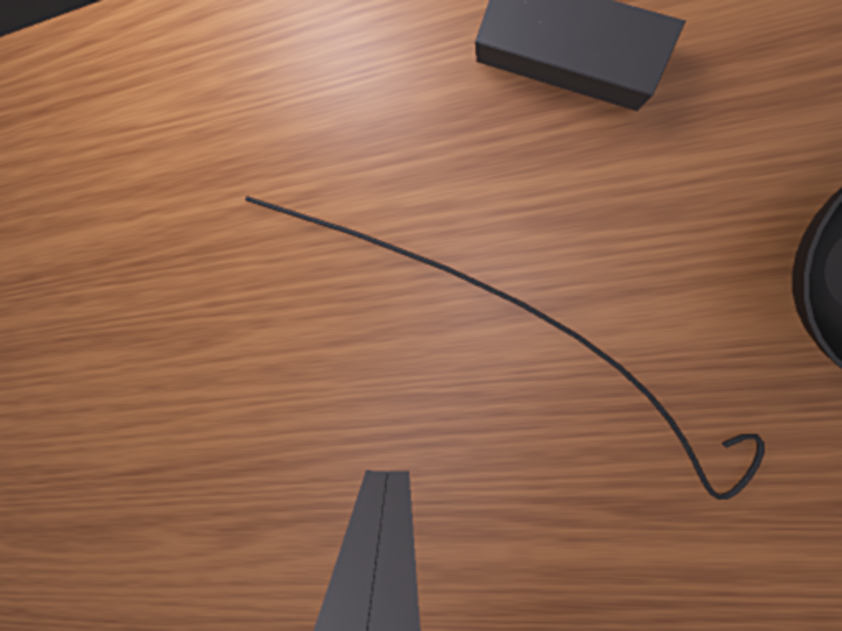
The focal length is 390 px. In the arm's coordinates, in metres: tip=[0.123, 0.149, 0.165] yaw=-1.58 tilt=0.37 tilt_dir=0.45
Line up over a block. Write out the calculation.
Block: at (581, 46)
Where the gripper would land: (459, 328)
Gap right in the image ≈ 0.087 m
Gap up in the image ≈ 0.223 m
Image right, in the arm's axes = (cos(yaw), sin(yaw)) = (cos(-1.58), sin(-1.58)) = (-0.009, -1.000)
Image up, in the arm's axes = (-sin(yaw), cos(yaw)) = (1.000, -0.009)
Move = gap right × image right + gap up × image up = 0.087 × (-0.009, -1.000) + 0.223 × (1.000, -0.009) = (0.222, -0.089) m
Goal = tip + move = (0.123, 0.149) + (0.222, -0.089) = (0.345, 0.060) m
Distance to move = √(0.222² + (-0.089)²) = 0.239 m
Already lined up (within 0.02 m)? 0.239 ≥ 0.02, so no
